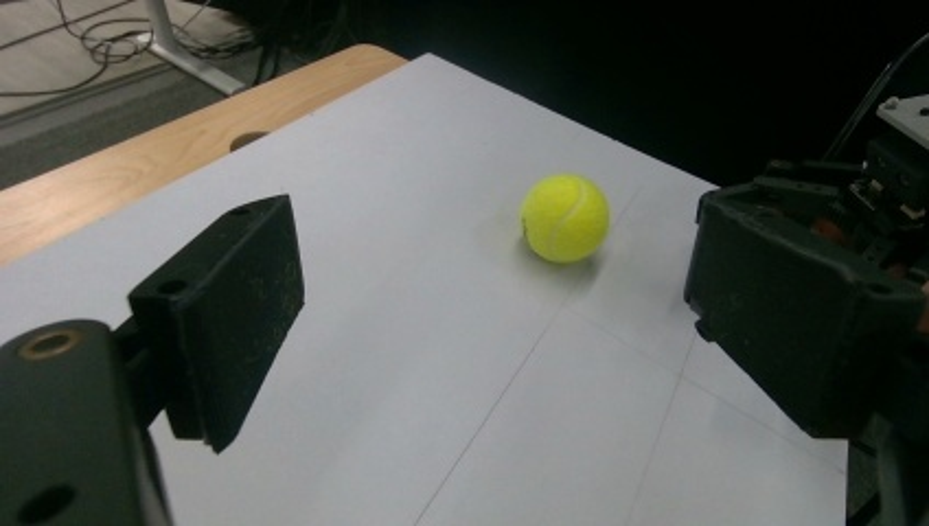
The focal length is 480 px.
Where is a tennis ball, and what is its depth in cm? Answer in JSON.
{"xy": [566, 204], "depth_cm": 33.4}
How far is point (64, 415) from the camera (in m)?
0.053
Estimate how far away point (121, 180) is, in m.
0.393
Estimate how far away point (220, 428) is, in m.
0.077
